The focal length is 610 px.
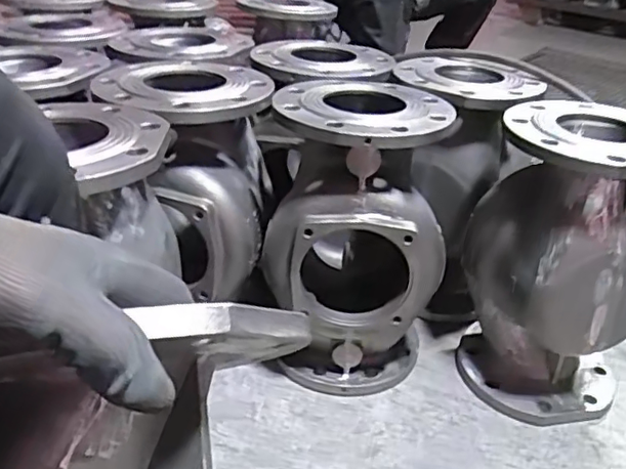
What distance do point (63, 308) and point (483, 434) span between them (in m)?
0.624

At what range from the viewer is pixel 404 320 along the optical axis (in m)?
0.754

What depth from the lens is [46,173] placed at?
14.91 inches

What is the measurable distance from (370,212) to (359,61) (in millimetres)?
289

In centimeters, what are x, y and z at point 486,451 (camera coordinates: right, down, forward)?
(20.9, 26.1, 73.1)

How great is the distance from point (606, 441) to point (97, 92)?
29.14 inches

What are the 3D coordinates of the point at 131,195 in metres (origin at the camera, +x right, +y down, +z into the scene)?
(-0.173, -0.038, 0.599)

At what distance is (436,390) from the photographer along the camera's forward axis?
824mm

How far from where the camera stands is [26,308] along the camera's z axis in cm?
25.0

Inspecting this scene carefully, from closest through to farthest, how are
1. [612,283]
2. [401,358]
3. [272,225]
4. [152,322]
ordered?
[152,322] < [612,283] < [272,225] < [401,358]

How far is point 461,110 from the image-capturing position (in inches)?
30.76

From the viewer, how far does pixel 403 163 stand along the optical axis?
2.347 feet

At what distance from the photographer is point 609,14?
223.3 cm

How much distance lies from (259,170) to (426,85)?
25.1 centimetres

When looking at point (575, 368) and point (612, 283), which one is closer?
point (612, 283)

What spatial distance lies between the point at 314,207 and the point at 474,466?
1.171 ft

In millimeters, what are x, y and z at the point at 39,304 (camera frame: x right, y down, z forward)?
(-109, 28, 253)

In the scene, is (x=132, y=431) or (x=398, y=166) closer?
(x=132, y=431)

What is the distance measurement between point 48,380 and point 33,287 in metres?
0.096

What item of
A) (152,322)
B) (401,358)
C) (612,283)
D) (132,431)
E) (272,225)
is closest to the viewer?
(152,322)

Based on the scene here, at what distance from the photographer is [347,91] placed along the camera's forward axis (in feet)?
2.546

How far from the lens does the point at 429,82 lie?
2.658ft
